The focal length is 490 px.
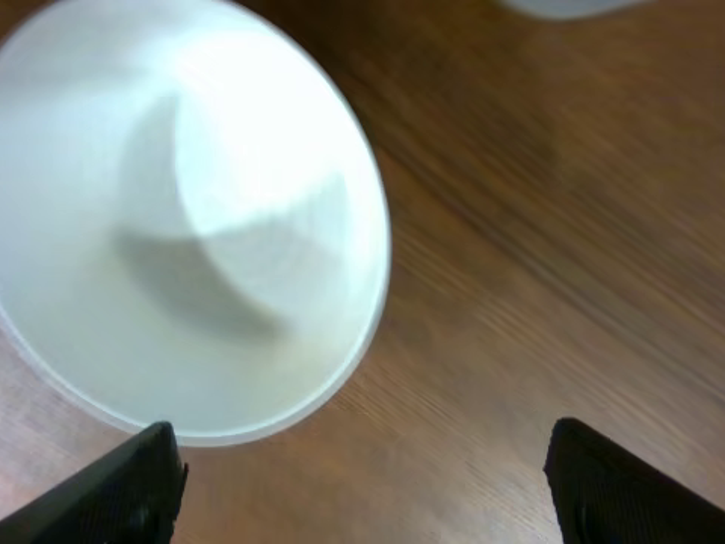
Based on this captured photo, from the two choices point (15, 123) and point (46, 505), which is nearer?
point (46, 505)

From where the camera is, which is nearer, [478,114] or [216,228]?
[478,114]

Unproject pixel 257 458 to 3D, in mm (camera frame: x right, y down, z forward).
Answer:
(-43, 76, 200)

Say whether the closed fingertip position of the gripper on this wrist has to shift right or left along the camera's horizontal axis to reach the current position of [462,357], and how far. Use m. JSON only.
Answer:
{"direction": "right", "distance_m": 0.035}

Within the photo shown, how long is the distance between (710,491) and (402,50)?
0.605 ft

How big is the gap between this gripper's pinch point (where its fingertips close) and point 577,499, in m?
0.039

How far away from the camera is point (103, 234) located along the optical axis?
0.174 meters

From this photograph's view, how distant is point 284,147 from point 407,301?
6.6 cm

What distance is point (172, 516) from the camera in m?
0.093

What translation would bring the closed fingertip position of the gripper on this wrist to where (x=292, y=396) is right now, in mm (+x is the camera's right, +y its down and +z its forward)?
(-21, 2, 47)

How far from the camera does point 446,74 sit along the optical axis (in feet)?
0.494

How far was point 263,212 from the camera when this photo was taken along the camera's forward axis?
0.171 m

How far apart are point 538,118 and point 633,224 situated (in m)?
0.045

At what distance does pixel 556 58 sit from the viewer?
0.472 feet

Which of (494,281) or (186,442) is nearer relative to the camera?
(186,442)

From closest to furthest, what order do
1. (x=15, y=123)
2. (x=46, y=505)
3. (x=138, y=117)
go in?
(x=46, y=505)
(x=15, y=123)
(x=138, y=117)

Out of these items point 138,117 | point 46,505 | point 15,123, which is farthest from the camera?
point 138,117

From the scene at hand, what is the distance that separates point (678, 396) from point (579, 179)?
0.270 ft

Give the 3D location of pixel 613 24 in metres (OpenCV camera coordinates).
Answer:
(0.072, -0.071, 0.139)

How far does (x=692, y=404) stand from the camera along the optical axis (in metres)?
0.163

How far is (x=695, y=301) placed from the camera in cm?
15.4

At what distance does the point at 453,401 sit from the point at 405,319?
3.6 centimetres

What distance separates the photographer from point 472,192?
15.8cm

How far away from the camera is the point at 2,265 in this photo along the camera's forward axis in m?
0.144

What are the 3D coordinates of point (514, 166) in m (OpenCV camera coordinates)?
(0.048, -0.033, 0.154)

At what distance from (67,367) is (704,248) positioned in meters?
0.199

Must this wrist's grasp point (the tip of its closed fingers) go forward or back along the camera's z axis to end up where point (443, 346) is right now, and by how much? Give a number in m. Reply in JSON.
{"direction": "forward", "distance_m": 0.078}
